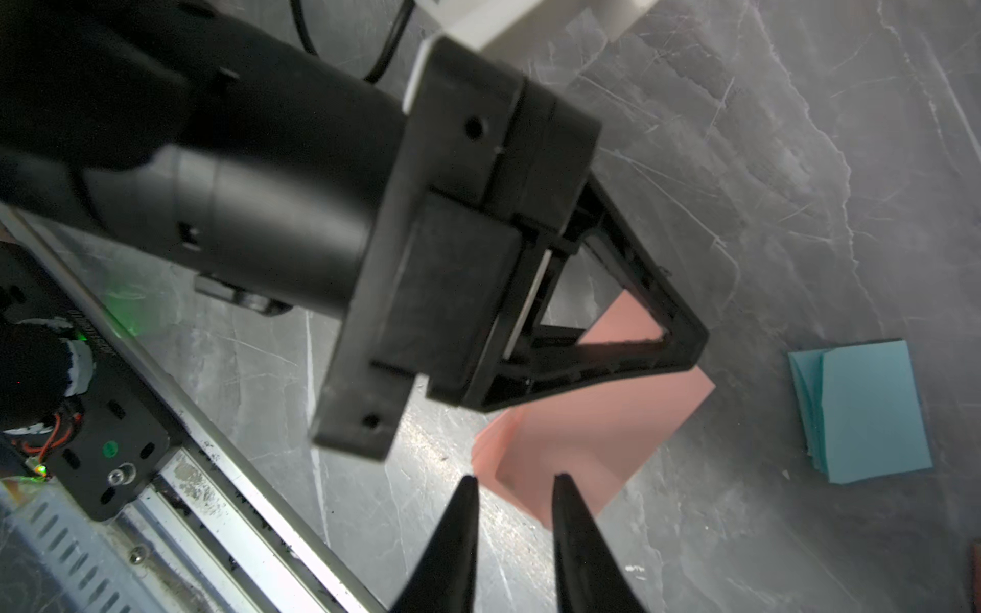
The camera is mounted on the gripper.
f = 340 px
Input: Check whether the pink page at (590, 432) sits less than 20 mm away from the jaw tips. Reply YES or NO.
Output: NO
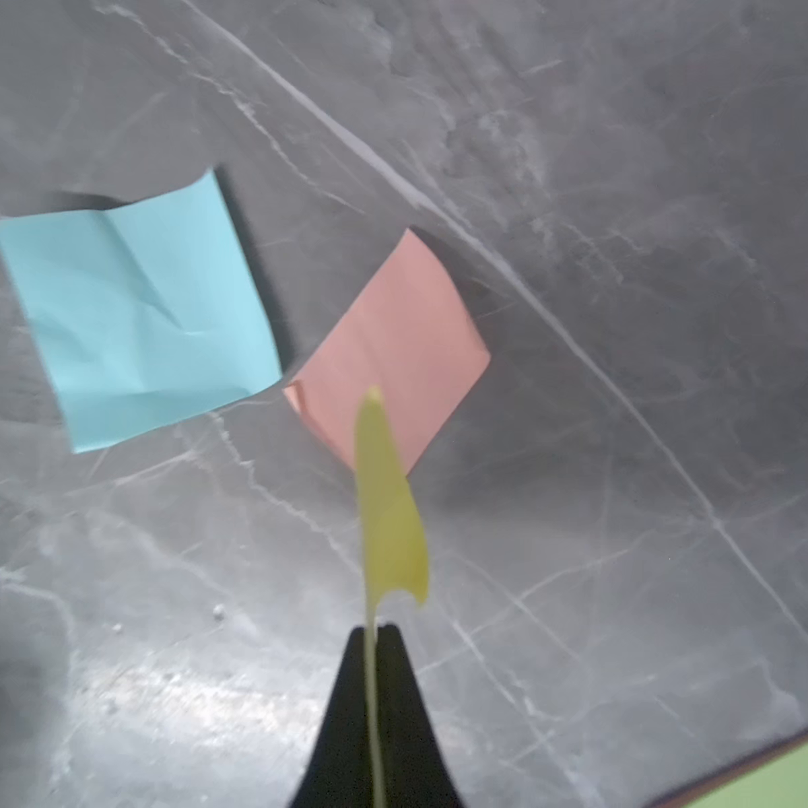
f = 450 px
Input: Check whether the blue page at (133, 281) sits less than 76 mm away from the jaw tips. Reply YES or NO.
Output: NO
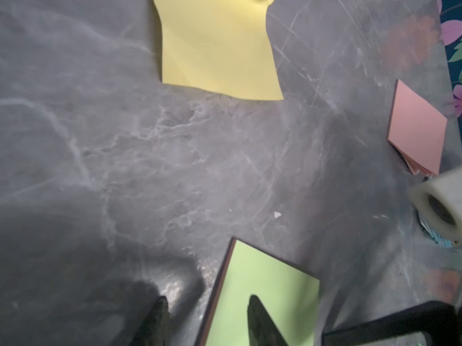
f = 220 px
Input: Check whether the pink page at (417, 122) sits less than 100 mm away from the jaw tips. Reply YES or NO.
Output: NO
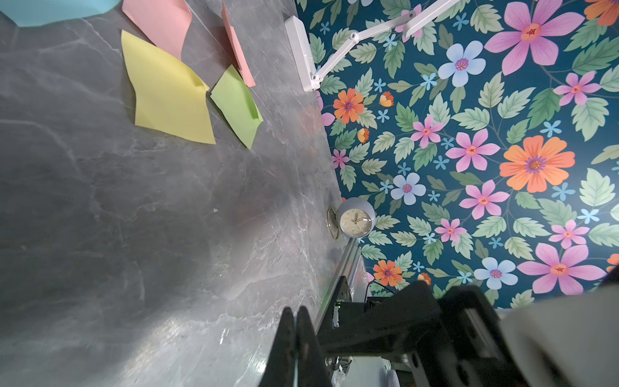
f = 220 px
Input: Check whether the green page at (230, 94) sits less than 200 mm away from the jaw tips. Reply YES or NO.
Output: NO
